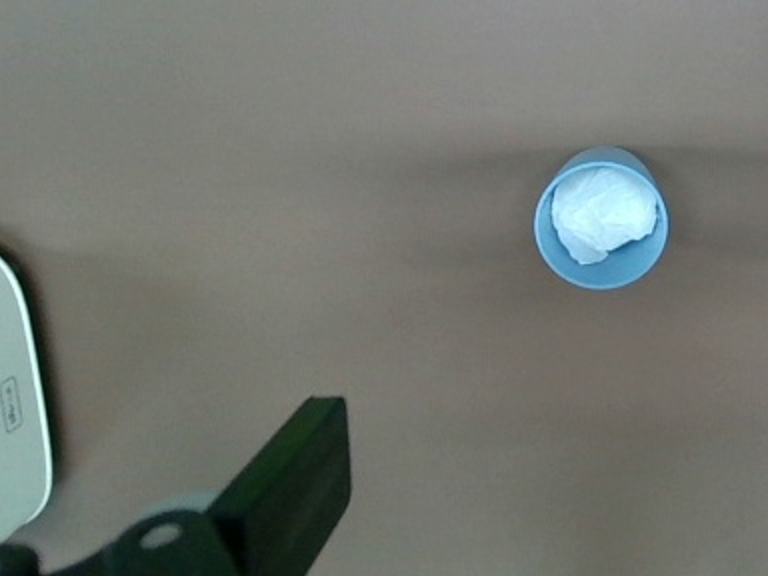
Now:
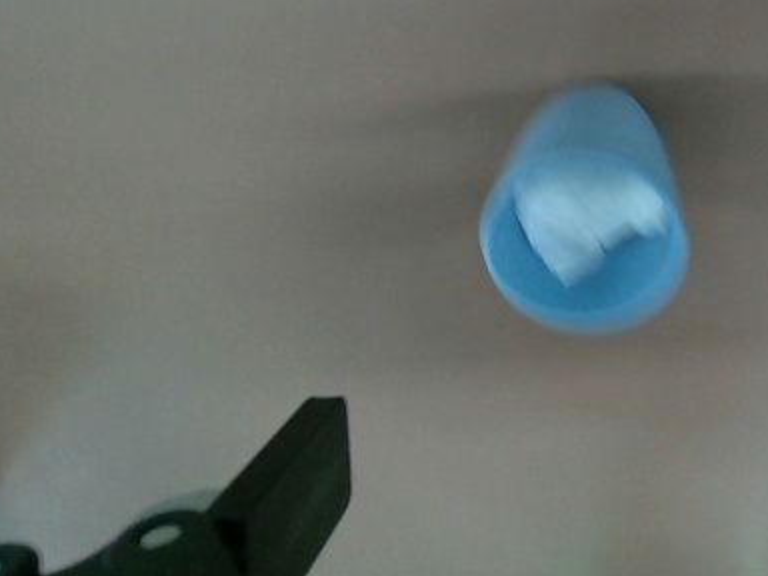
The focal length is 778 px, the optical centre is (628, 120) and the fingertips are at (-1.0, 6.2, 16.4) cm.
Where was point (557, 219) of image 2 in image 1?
[579, 215]
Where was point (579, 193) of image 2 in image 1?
[598, 192]
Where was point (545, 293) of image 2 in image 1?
[567, 260]
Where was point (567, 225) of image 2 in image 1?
[587, 216]
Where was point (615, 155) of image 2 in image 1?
[624, 172]
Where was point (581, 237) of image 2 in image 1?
[594, 231]
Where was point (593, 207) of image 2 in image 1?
[606, 203]
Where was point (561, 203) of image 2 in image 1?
[585, 198]
